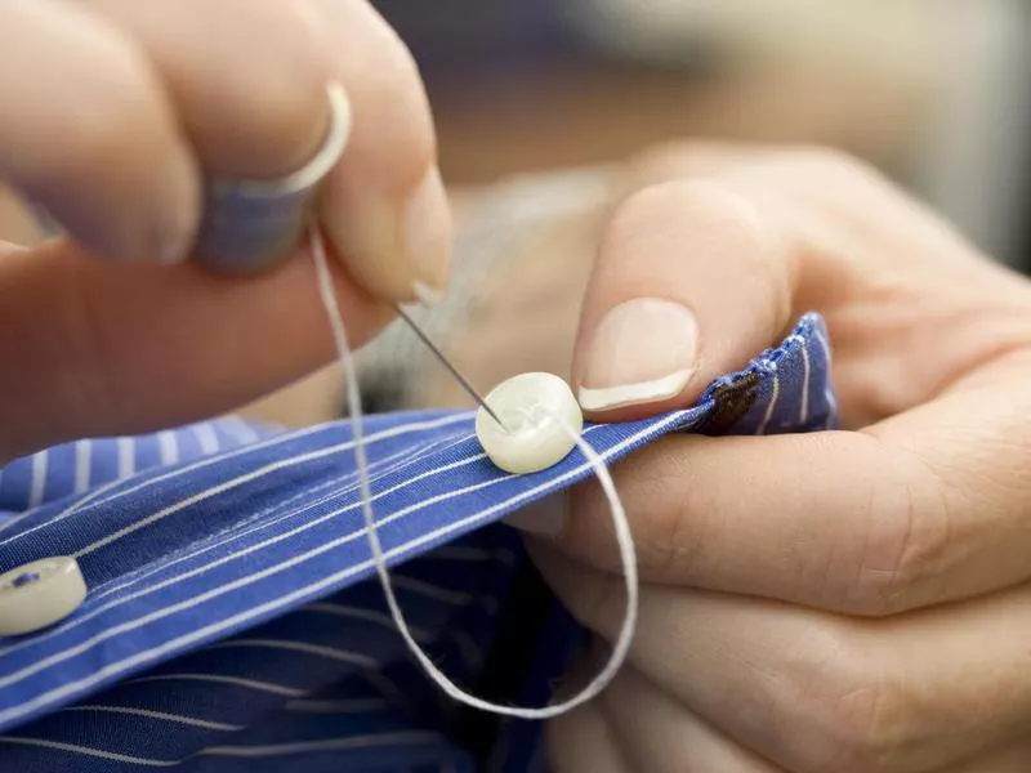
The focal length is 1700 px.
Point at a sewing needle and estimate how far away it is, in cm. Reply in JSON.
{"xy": [450, 367], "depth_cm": 17.8}
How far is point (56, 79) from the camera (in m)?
0.141
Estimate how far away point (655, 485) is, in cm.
18.4
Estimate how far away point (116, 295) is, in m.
0.172
